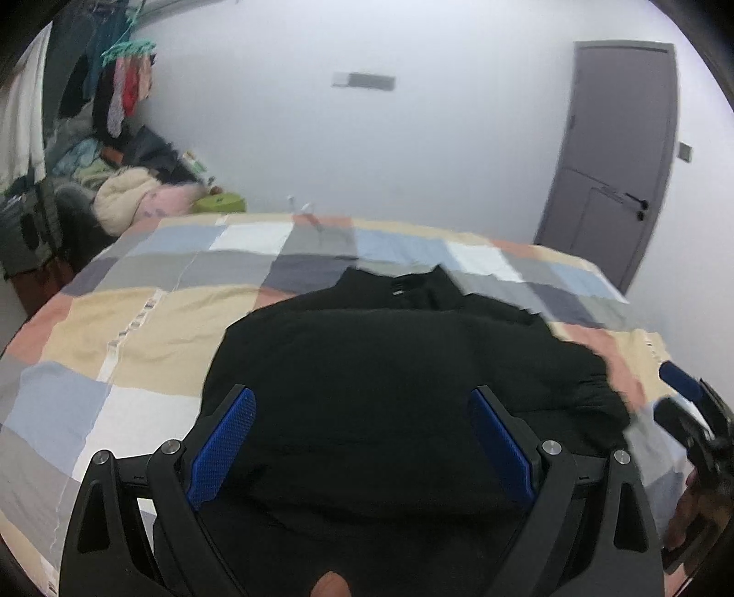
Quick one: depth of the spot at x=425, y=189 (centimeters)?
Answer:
Approximately 156.6 centimetres.
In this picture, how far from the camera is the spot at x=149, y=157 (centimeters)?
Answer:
Approximately 107.5 centimetres.
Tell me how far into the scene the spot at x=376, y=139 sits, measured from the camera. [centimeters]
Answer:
Approximately 138.1 centimetres.
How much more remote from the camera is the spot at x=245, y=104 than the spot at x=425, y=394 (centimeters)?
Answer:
Approximately 98.9 centimetres.
